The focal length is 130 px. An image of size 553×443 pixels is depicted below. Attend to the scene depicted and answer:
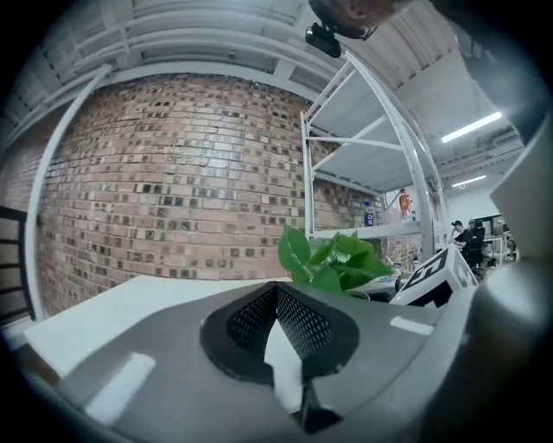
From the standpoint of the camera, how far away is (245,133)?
0.745 metres

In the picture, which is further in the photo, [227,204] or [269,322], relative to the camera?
[227,204]

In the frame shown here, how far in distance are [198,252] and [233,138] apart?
0.696 metres

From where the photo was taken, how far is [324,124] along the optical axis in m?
0.856

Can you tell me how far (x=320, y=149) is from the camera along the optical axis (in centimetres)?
96.0

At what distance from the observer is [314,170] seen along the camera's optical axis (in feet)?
2.661

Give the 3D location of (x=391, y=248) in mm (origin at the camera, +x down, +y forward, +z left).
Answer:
(325, 1187, -1313)

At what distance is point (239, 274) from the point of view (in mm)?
637

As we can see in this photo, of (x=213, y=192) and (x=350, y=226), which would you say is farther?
(x=350, y=226)

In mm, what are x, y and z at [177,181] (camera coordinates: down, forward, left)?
(-207, 577, 524)

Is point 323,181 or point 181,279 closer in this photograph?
point 181,279

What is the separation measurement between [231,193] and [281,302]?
0.664 meters

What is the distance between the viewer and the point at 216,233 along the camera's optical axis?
0.624 metres

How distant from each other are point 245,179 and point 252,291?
0.701 m

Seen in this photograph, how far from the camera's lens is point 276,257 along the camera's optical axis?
0.719 meters

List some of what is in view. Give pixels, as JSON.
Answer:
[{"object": "plant", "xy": [333, 266]}]

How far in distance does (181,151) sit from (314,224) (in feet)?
2.912

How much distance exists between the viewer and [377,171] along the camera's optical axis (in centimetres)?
74.6
